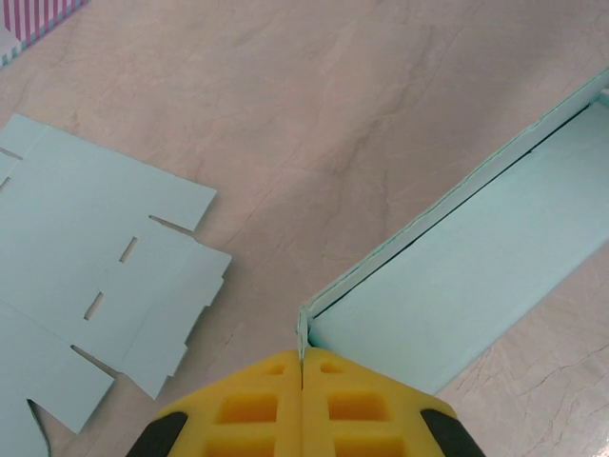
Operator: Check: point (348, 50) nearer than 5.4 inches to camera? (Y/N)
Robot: N
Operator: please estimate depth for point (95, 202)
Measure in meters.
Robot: 0.294 meters from the camera.
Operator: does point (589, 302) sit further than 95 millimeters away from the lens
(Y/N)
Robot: Y
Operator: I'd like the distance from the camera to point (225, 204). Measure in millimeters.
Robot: I'd estimate 274 millimeters.
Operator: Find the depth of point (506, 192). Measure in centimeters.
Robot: It's roughly 13.0 centimeters from the lens.
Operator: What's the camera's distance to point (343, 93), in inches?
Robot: Looks like 11.5 inches.
